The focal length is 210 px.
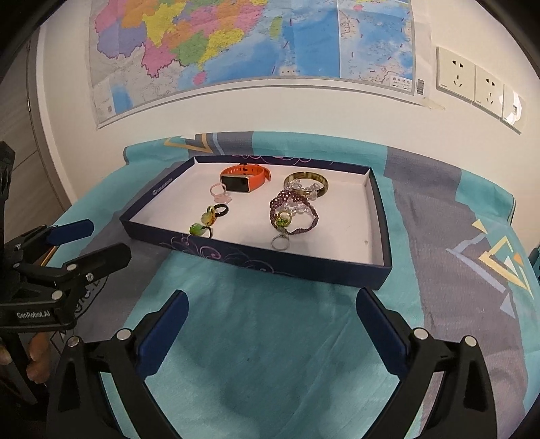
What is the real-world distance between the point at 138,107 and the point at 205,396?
628mm

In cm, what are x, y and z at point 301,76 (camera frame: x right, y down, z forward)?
(5.3, -27.4, 28.2)

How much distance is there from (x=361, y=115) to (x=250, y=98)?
0.210 m

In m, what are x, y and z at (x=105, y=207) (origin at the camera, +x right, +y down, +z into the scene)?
(-0.315, -0.049, 0.297)

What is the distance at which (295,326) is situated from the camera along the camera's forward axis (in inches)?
5.65

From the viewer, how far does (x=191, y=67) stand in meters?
0.309

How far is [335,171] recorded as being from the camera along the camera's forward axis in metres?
0.284

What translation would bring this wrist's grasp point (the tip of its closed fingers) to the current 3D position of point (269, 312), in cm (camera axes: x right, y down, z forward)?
(-0.3, 2.5, 2.4)

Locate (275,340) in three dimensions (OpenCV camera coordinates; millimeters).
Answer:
(3, 78, 136)

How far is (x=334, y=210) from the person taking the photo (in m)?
0.242

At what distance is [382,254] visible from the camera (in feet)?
0.535

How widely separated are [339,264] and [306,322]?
0.050 m

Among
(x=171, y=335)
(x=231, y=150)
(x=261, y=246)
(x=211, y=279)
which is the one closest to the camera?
(x=171, y=335)

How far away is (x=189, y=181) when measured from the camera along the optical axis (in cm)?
32.3

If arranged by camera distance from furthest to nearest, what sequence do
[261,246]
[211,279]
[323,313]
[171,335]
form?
1. [261,246]
2. [211,279]
3. [323,313]
4. [171,335]

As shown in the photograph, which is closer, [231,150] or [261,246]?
[261,246]

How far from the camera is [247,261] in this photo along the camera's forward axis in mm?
178

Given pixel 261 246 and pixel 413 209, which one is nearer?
pixel 261 246

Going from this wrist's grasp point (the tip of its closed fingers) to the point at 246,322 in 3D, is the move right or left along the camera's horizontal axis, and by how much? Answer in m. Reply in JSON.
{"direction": "left", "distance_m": 0.020}

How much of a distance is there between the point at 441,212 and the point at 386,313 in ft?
0.829

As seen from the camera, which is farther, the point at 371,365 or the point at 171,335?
the point at 371,365

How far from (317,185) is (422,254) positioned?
0.507 ft

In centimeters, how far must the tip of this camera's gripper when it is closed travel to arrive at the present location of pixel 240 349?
5.3

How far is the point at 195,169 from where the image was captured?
13.45 inches

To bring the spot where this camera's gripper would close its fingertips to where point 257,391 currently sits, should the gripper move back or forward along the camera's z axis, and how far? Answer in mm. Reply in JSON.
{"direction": "back", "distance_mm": 21}

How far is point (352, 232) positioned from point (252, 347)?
0.503ft

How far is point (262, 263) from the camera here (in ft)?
0.572
